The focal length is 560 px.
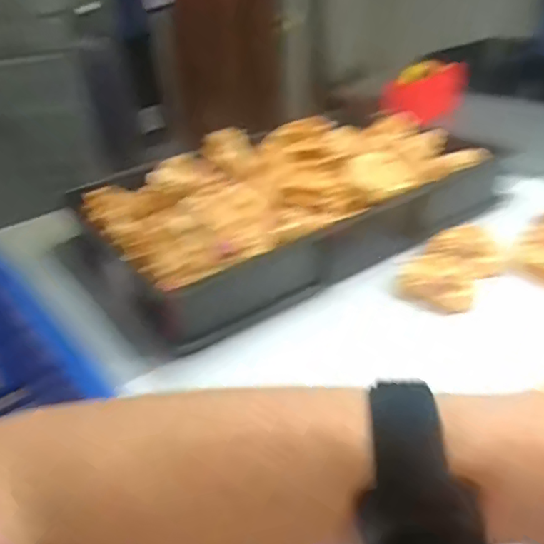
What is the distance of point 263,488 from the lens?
18.3cm

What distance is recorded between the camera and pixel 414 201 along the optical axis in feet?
2.522

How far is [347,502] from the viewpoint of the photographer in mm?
170

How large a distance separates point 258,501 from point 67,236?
0.775 metres

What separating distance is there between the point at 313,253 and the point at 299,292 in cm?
5.2

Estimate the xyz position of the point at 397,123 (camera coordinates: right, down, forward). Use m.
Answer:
(0.188, -0.223, 0.843)

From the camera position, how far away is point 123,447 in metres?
0.181

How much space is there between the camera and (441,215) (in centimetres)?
82.9

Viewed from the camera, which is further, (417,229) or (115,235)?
(417,229)

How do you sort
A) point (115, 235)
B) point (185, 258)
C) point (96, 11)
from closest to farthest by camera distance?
point (185, 258) → point (115, 235) → point (96, 11)

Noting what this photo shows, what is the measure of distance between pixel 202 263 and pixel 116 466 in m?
0.451

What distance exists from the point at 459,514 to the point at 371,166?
59.5 centimetres

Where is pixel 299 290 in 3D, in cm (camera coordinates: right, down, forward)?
(3.3, 2.2, 67.8)

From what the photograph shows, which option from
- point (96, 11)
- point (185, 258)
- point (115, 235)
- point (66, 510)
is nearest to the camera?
point (66, 510)

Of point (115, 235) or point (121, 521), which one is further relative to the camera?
point (115, 235)

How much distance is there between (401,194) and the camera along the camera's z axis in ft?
2.371

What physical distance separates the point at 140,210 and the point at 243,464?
1.891 ft

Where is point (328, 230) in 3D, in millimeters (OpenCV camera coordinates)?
(67, -50, 668)

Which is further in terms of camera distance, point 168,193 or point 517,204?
point 517,204

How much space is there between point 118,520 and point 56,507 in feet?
0.068

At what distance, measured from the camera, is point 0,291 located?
3.437 ft

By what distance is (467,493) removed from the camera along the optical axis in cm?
16.4

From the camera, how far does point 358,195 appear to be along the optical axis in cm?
69.2
